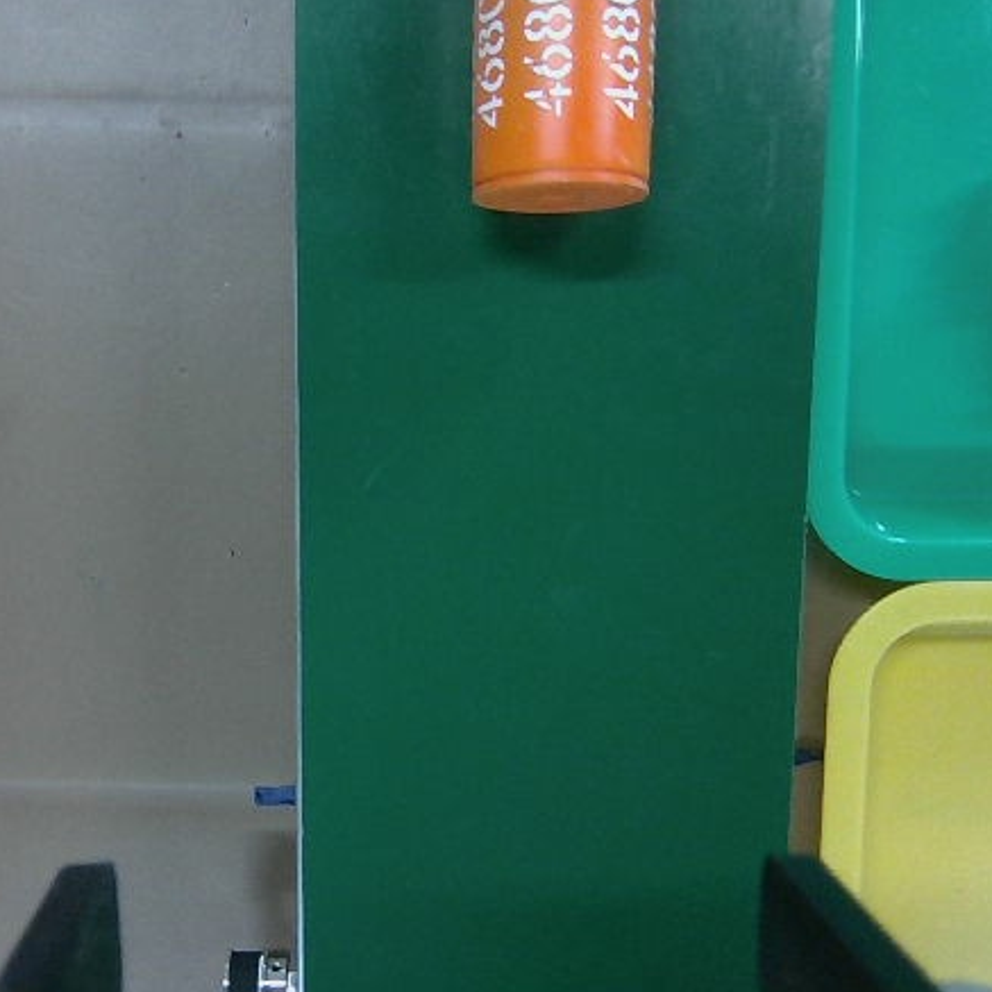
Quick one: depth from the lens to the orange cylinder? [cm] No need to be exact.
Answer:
Estimated at 26 cm.
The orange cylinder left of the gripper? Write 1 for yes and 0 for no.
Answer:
0
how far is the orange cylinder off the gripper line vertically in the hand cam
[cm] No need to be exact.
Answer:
Roughly 16 cm up.
